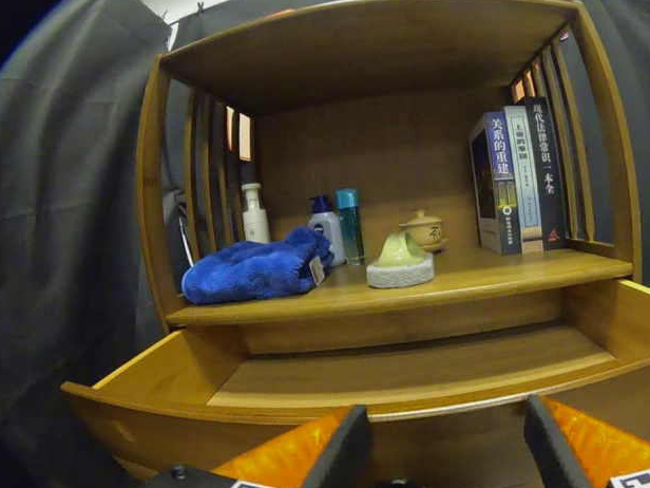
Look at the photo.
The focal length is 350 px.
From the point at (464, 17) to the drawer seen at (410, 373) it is 54.2 cm.
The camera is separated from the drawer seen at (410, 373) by 38.3 cm.
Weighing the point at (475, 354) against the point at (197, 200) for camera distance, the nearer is the point at (475, 354).
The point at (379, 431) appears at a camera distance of 12.8 cm.
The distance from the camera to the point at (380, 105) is 67.8 cm.
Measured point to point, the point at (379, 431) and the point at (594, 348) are 35.0 cm apart.
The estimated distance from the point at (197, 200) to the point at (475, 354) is 48.7 cm.
